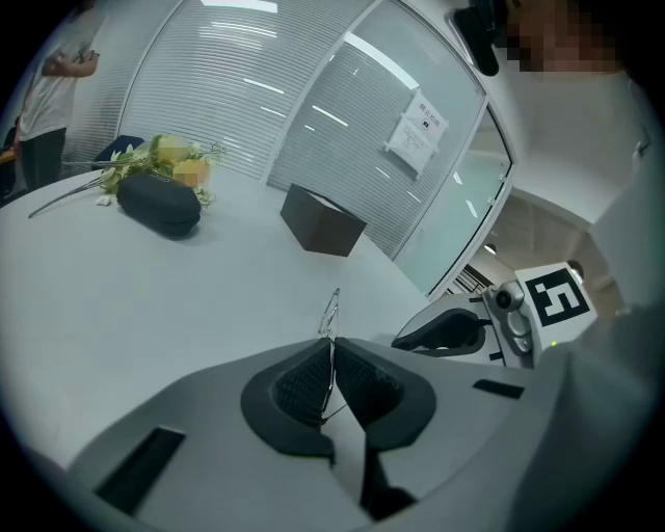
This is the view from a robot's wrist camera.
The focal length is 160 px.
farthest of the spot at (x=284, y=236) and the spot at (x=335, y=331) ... the spot at (x=284, y=236)
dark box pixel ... (x=321, y=220)
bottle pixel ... not in view
